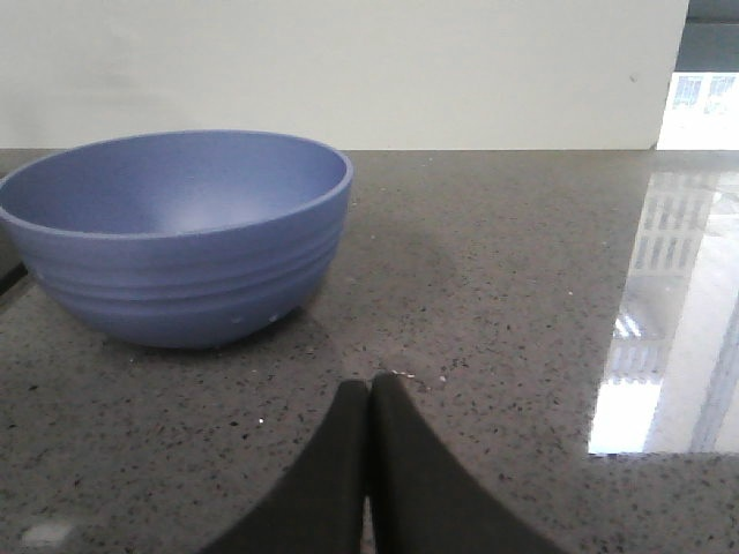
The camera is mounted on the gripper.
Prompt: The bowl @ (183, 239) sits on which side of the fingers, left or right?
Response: left

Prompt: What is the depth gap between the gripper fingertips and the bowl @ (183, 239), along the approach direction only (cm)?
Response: 8.4

